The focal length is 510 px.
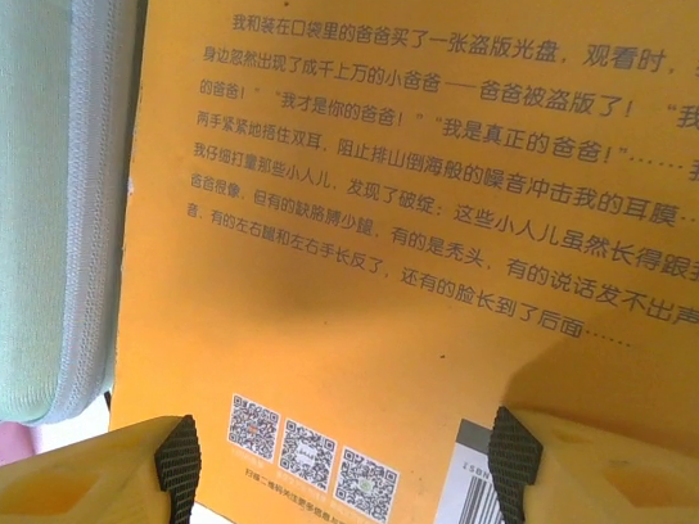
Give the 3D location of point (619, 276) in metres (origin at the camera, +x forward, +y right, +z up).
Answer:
(0.081, 0.043, -0.002)

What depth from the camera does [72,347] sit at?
0.128 meters

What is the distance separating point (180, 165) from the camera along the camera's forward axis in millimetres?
116

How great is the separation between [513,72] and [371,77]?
0.025 meters

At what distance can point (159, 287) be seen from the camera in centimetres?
12.5

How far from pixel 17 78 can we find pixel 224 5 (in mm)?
51

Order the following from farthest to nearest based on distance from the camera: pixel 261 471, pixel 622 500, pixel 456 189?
pixel 261 471
pixel 456 189
pixel 622 500

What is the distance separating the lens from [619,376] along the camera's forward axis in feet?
0.274

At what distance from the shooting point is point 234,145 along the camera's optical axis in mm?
109

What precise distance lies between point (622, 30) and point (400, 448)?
0.273ft

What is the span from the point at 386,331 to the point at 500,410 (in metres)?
0.025

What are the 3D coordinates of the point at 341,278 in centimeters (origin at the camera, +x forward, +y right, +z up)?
(10.3, -0.2, -0.3)

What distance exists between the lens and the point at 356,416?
0.107 m

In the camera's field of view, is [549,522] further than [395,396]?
No

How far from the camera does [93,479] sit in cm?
6.8

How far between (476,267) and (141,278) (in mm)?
83

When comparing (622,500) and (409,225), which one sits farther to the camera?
(409,225)

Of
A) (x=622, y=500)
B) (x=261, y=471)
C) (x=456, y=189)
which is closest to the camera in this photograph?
(x=622, y=500)

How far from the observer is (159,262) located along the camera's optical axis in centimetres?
12.4

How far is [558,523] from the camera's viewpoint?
6.9 cm

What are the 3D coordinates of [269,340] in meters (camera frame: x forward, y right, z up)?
(0.114, -0.018, -0.018)

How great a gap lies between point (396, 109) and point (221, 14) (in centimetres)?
4.6

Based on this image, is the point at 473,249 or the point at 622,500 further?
the point at 473,249
